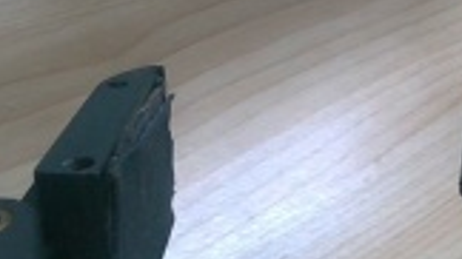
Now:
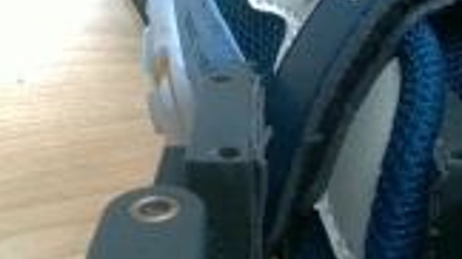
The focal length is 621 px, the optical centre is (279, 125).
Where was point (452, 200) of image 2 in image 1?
moved
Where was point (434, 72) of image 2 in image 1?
moved
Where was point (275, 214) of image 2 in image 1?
moved
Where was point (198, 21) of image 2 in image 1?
moved
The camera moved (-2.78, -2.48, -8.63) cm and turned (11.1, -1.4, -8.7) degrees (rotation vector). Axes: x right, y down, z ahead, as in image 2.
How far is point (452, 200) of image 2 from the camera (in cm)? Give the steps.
Same point in image 1: it moved, so can't triangulate
Depth ≈ 8.0 cm
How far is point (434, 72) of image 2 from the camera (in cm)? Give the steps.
Same point in image 1: it moved, so can't triangulate
Depth ≈ 8.4 cm
